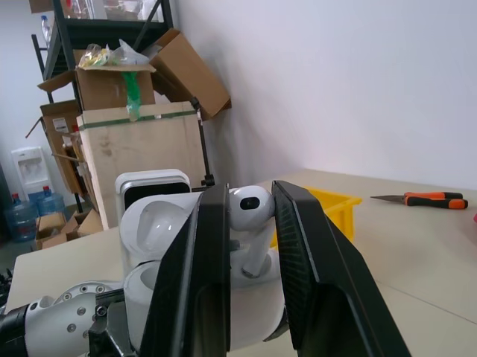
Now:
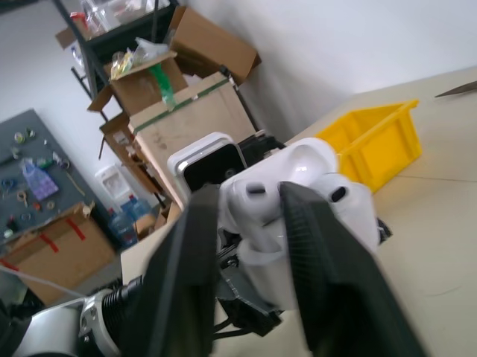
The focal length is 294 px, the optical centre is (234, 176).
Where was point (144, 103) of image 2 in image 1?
[104, 103]
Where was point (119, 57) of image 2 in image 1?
[95, 49]
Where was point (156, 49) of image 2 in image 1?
[136, 57]
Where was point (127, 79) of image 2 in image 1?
[96, 73]
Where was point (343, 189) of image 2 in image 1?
moved
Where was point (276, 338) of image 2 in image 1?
out of view
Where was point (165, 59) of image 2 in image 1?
[143, 70]
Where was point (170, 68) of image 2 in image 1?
[144, 80]
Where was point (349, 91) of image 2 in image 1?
[300, 164]
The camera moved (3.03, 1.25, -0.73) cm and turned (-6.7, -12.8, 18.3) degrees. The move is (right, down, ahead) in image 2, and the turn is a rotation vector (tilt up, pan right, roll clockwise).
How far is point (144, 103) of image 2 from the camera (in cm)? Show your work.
Match in image 1: (104, 103)
Lens distortion: small
With the camera's turn undone = (104, 103) rotated by (6.7, 12.8, -18.3) degrees = (153, 106)
Parallax in x = 153 − 144 = 9 px, too small to triangulate
Estimated depth ≈ 102.8 cm
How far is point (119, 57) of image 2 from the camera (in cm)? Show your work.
Match in image 1: (95, 49)
Lens distortion: small
With the camera's turn undone = (95, 49) rotated by (6.7, 12.8, -18.3) degrees = (128, 59)
Parallax in x = 128 − 119 = 9 px, too small to triangulate
Estimated depth ≈ 115.5 cm
